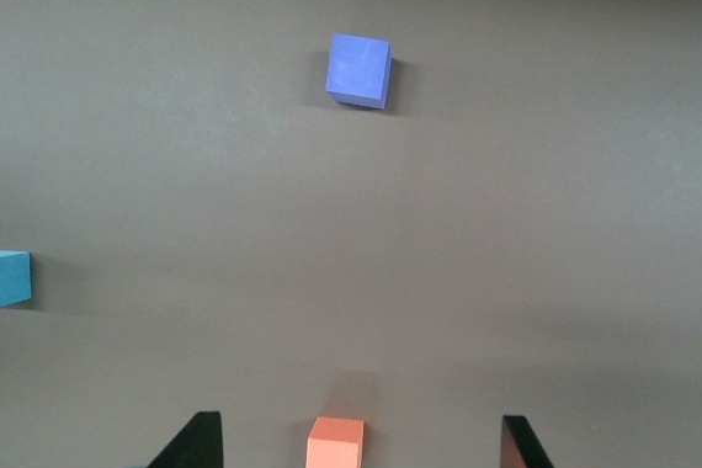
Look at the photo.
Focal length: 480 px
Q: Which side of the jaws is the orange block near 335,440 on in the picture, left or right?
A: left
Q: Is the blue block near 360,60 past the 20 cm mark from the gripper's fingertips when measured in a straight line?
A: yes
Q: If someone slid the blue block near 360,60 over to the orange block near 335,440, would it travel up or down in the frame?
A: down
